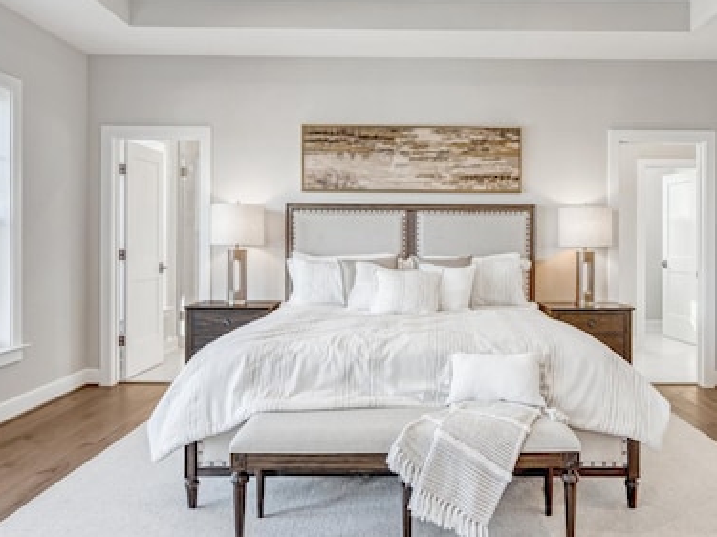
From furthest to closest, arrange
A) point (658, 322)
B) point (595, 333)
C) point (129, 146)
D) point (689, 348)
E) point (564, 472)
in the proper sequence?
1. point (658, 322)
2. point (689, 348)
3. point (129, 146)
4. point (595, 333)
5. point (564, 472)

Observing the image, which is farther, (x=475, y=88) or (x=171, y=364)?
(x=171, y=364)

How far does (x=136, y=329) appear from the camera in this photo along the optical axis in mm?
5367

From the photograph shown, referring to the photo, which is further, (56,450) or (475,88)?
(475,88)

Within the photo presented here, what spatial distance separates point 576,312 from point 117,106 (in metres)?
4.04

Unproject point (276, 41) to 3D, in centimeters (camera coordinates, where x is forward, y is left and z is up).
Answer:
(446, 60, 171)

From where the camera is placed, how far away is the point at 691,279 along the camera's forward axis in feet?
22.4

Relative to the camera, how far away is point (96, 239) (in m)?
5.09

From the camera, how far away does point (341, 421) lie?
236cm

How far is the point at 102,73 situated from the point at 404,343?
377 cm

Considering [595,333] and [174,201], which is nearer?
[595,333]

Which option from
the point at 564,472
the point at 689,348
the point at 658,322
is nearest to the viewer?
the point at 564,472

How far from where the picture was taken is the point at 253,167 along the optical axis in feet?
16.3

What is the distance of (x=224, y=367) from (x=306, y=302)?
1.66m

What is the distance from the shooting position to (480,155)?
4.76 meters

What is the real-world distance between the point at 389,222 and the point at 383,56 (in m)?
1.35

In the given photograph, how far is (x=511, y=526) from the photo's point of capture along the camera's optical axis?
245 cm

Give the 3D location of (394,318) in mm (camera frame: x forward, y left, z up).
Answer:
(3519, -228, -294)

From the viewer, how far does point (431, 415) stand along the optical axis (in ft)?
7.69

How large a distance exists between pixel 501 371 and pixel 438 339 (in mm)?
388

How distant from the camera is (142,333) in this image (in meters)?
5.48

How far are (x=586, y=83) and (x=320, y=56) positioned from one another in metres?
2.21

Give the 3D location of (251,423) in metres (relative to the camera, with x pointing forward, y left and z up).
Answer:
(2.41, 0.41, -0.61)
